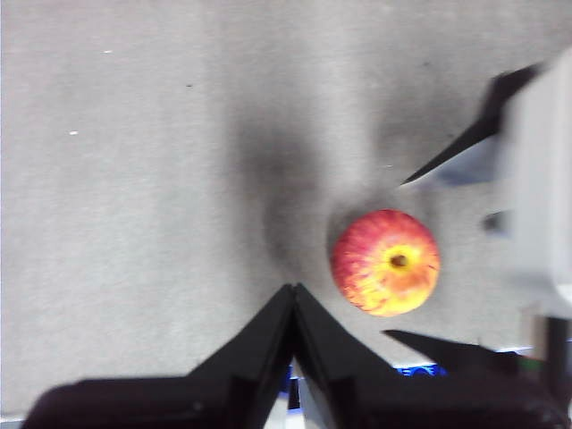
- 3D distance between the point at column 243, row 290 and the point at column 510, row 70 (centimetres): 31.4
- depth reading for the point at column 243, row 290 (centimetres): 33.0
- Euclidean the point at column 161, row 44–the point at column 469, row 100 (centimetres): 28.4
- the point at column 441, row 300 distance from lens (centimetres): 33.5
